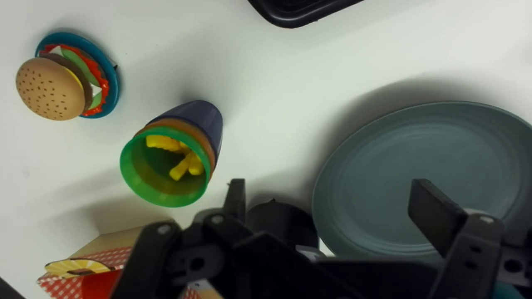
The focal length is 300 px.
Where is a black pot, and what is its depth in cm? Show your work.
Position in the image: (278, 220)
Opposite edges: (251, 207), (318, 238)
Span in the image = sqrt((318 - 251)^2 + (238 - 207)^2) = 74 px
Physical span ≈ 9.3 cm
Distance from the camera = focal length * physical span / span in the image = 300 * 9.3 / 74 = 37.7 cm
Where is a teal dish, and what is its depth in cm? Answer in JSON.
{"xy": [112, 79], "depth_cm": 33.7}
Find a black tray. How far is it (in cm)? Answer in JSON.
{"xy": [290, 18], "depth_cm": 27.0}
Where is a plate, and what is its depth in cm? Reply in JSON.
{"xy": [416, 166], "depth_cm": 35.4}
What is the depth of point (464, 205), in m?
0.368
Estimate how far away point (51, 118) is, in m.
0.316
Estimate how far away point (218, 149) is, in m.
0.297
